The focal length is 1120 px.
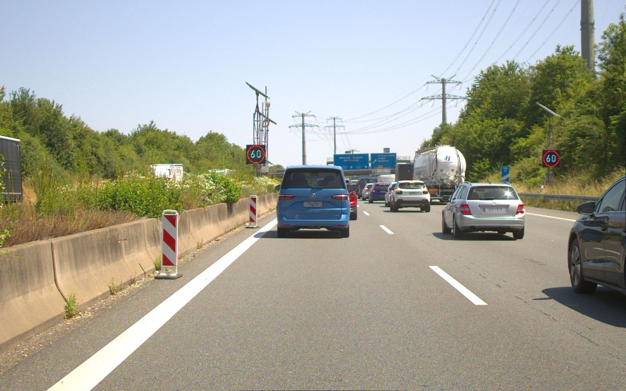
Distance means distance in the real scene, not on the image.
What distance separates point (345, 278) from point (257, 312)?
4.51 metres

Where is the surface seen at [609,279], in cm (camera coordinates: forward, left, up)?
(1336, -357, -105)

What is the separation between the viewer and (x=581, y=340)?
10.6 m

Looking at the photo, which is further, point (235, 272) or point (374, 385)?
point (235, 272)

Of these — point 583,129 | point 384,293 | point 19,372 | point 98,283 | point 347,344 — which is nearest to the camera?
point 19,372

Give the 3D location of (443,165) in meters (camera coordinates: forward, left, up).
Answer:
(71.15, -8.47, 1.65)

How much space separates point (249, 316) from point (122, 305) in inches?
74.0

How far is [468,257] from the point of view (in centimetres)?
2154

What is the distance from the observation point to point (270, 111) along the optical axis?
70606 mm

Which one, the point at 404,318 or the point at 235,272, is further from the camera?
the point at 235,272

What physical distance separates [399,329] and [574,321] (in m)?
2.09

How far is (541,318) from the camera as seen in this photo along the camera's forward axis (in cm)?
1227

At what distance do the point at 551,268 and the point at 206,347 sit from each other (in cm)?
995

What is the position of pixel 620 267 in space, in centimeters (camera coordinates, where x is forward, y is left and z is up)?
(1265, -350, -86)

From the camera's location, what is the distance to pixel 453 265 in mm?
19693

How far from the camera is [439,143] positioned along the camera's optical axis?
234 ft

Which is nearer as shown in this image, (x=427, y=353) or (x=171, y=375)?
(x=171, y=375)

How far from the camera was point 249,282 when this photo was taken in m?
16.2

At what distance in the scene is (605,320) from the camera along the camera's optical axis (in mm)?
12104

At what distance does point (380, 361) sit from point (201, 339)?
207 centimetres

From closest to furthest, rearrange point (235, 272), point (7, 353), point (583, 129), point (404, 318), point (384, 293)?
point (7, 353), point (404, 318), point (384, 293), point (235, 272), point (583, 129)

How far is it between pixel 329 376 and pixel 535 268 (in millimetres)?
10779

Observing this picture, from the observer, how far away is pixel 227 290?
1495 cm
